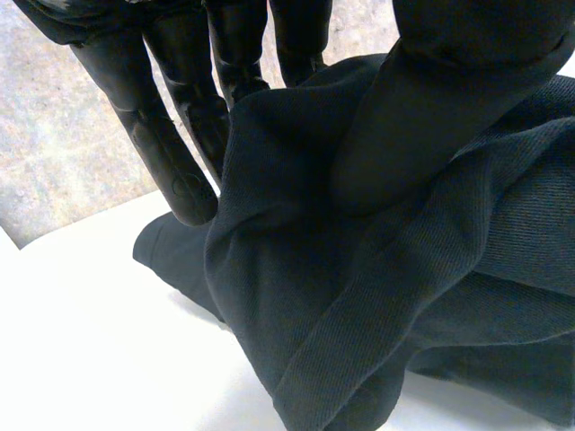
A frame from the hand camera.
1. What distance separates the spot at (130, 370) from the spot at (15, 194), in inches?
I'd say 20.3 inches.
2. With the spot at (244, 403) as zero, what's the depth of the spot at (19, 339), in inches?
The gap is 5.7 inches.
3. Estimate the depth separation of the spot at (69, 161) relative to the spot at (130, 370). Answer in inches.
Looks like 13.5 inches.
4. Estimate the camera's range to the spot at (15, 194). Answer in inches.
The depth is 24.2 inches.
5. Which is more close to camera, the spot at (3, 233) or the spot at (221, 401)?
The spot at (221, 401) sits closer.
